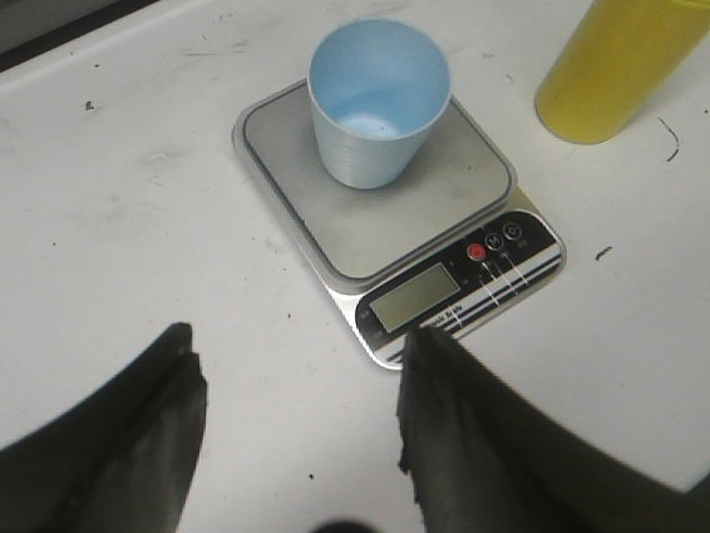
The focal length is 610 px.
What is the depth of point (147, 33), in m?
0.476
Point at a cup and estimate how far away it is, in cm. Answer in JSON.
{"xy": [379, 77], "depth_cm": 36.1}
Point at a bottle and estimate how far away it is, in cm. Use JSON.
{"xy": [647, 18], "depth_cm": 33.4}
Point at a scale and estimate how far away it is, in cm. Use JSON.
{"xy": [438, 248], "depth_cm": 39.0}
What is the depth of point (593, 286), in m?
0.404
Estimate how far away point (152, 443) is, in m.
0.089
